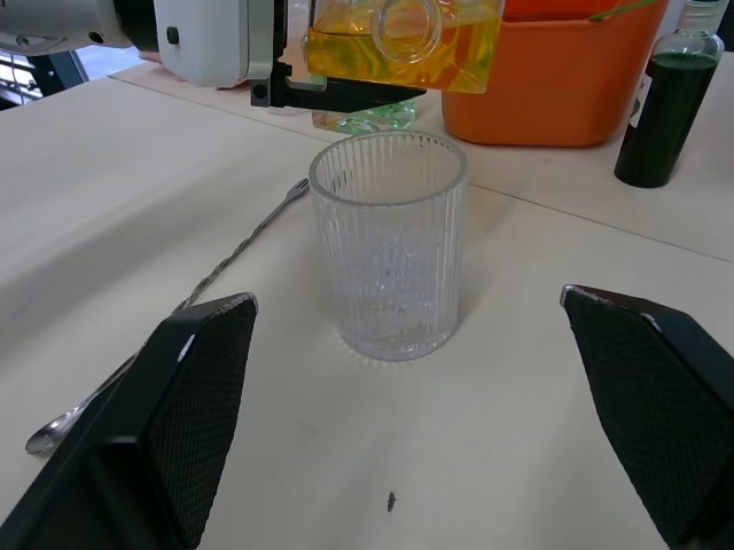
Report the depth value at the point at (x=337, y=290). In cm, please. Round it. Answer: 22 cm
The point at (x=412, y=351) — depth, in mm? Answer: 227 mm
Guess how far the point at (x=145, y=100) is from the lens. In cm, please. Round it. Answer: 54 cm
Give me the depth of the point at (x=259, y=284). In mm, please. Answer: 282 mm
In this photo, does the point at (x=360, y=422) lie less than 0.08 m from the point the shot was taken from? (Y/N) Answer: N
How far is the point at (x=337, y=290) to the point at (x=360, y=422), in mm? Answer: 62 mm
